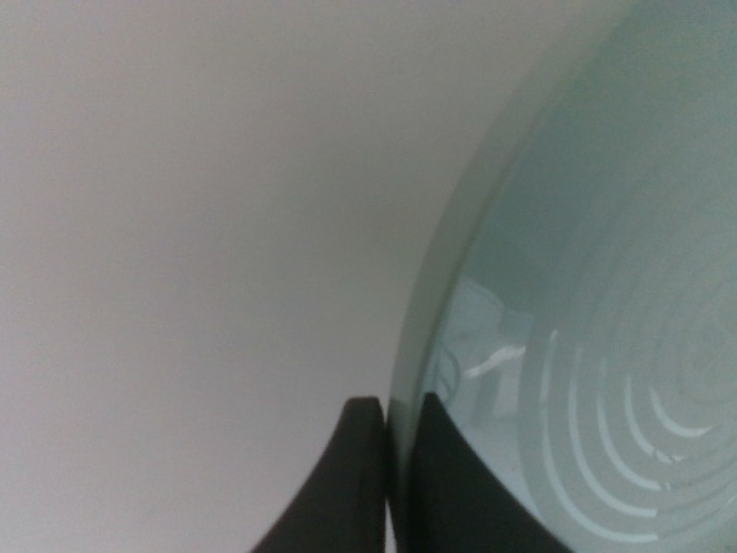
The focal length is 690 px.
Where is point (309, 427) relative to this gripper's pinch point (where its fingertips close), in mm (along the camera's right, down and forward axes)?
(-23, 14, 88)

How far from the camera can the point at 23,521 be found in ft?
0.62

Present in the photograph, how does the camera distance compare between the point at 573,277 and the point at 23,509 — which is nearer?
the point at 573,277

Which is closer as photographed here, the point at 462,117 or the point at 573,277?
the point at 573,277

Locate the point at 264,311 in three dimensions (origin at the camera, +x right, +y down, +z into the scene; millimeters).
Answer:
(-29, 10, 197)

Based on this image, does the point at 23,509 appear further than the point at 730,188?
Yes

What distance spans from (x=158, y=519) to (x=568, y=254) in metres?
0.14

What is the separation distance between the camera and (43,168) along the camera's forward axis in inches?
6.92

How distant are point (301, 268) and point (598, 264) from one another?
85 mm

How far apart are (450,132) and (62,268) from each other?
0.11 metres

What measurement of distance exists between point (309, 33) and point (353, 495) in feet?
0.45

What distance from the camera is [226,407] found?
0.652 ft

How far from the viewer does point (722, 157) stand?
146mm

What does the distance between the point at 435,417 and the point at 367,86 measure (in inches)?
4.50

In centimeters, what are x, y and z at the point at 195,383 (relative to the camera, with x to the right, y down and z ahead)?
(-4.8, 3.0, 19.5)

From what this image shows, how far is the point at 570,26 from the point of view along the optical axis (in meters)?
0.21

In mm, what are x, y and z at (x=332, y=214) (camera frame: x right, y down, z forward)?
(-10, -18, 197)

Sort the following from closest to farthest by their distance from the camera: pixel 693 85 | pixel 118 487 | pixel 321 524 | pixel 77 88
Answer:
pixel 321 524
pixel 693 85
pixel 77 88
pixel 118 487

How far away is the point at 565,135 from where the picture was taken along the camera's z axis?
13.3 cm

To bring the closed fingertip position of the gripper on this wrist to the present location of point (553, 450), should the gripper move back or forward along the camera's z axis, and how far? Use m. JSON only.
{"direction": "forward", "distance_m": 0.037}

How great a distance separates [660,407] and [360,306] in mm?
85

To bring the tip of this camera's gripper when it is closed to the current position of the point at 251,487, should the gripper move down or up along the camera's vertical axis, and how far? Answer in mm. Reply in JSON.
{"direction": "down", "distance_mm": 31}

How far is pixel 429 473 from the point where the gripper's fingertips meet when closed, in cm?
2.6

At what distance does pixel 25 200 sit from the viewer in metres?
0.18

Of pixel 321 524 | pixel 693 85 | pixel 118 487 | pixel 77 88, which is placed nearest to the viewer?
pixel 321 524

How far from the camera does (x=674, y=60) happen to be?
13.6 centimetres

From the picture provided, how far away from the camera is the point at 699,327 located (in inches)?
6.36
